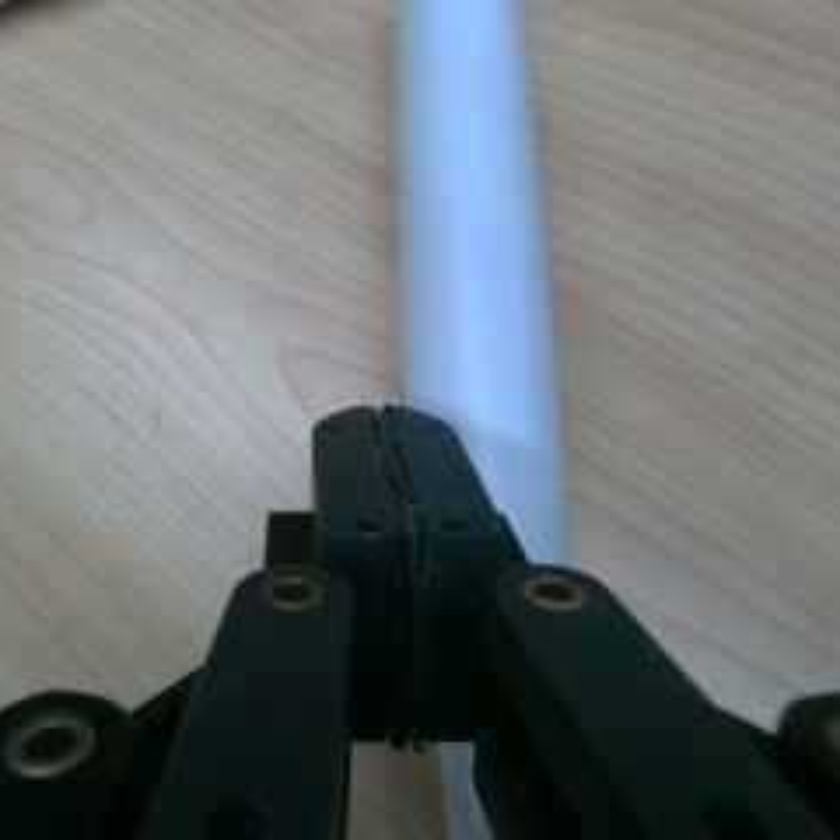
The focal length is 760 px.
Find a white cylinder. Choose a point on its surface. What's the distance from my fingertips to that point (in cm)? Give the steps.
Where the fingertips would meet: pixel (373, 464), depth ≈ 11.2 cm
White cylinder: pixel (470, 225), depth ≈ 13.2 cm
Ahead = object depth − fingertip depth = 13.2 − 11.2 = 2.0 cm
Right of the fingertips ≈ 1.8 cm
Down from the fingertips ≈ -4.0 cm
Total distance = √(ahead² + right² + down²) = √(2.0² + 1.8² + (-4.0)²) = 4.8 cm
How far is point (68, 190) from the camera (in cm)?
16.1
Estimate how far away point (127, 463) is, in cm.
13.6
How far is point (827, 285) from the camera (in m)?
0.136
